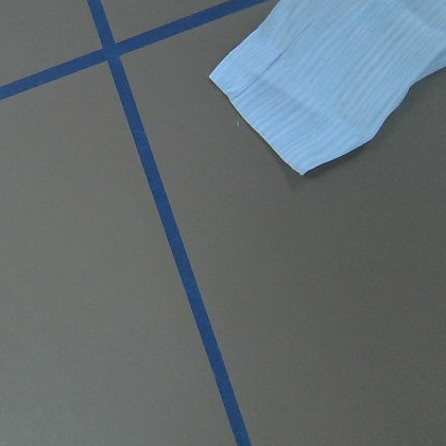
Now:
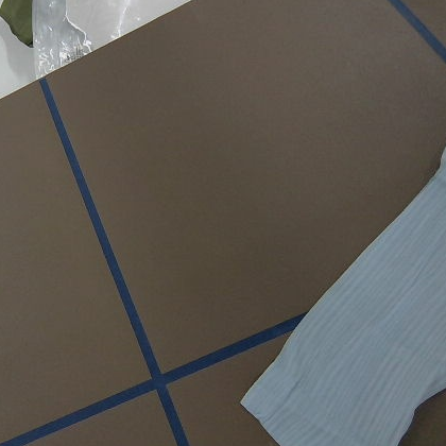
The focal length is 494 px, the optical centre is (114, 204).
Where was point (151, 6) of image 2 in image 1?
out of view
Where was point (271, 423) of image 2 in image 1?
[243, 98]
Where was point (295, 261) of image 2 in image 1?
out of view
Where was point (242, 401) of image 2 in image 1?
[211, 74]
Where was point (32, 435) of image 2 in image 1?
out of view
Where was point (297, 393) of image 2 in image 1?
[279, 65]
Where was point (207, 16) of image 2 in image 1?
out of view
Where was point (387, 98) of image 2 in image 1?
out of view
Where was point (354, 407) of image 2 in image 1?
[342, 81]
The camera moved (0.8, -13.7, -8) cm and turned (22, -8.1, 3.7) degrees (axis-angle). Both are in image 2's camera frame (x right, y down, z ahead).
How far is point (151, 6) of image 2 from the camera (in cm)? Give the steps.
In image 1: out of view, so can't triangulate
Depth by eye ~ 76.3 cm
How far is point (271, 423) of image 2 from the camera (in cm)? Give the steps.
In image 1: (243, 98)
Lens distortion: small
With the camera's turn undone = (243, 98) rotated by (-22, 8.1, -3.7) degrees = (319, 279)
Parallax in y = 279 - 423 = -144 px
Pixels from centre = 279 - 204 = 75 px
Depth = (focal length * move down - pixels from centre * move ahead) / parallax = (494 * (-13.7) - 75 * (-8)) / (-144) = (-6767.8 - (-600)) / (-144) = -6167.8 / (-144) = 42.8 cm
